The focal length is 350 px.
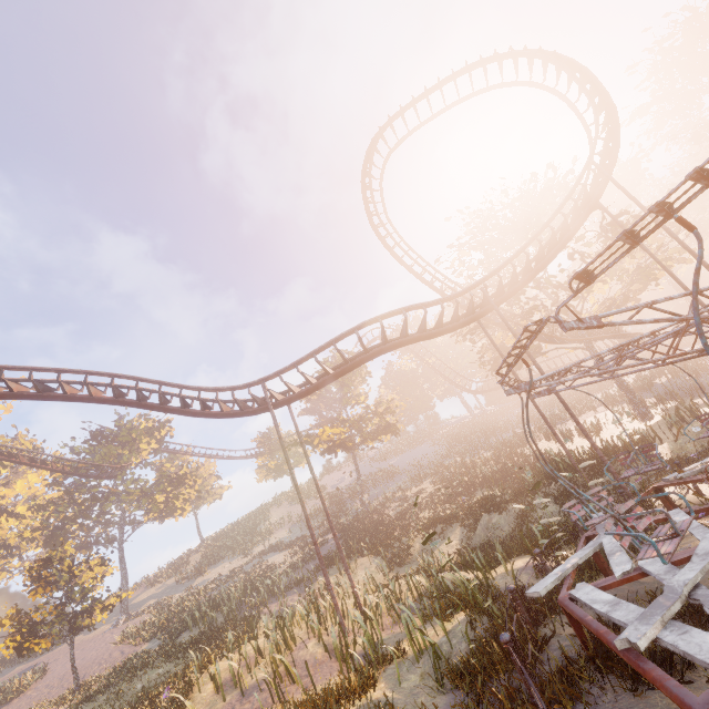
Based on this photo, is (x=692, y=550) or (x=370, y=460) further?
(x=370, y=460)

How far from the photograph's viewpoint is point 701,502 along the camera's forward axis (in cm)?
909

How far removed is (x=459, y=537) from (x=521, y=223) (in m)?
22.2

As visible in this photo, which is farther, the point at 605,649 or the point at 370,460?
the point at 370,460

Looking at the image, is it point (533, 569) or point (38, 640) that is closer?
point (533, 569)

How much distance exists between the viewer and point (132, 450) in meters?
38.5

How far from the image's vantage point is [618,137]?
55.0ft

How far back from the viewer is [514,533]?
15.3 metres

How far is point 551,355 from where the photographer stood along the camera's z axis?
7994 centimetres

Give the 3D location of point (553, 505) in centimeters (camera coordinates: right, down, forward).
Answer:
(841, 640, 1499)

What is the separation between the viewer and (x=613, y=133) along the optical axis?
54.9 ft

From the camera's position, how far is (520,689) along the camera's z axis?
539 cm

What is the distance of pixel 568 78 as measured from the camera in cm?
1822

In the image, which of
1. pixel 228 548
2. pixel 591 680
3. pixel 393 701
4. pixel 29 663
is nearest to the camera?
pixel 591 680

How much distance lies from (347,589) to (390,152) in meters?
26.2

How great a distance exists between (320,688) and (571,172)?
31653 millimetres

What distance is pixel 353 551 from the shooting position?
72.3 feet

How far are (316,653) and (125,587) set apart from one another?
113ft

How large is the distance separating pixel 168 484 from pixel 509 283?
39.7 meters

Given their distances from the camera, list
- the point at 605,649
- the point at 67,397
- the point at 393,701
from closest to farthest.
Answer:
the point at 605,649
the point at 393,701
the point at 67,397

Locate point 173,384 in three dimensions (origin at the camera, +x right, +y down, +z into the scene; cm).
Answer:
(-768, 129, 1502)

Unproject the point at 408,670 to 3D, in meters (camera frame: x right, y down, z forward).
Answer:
(1.21, 7.15, 8.02)

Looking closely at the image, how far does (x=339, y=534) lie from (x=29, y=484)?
3703 cm
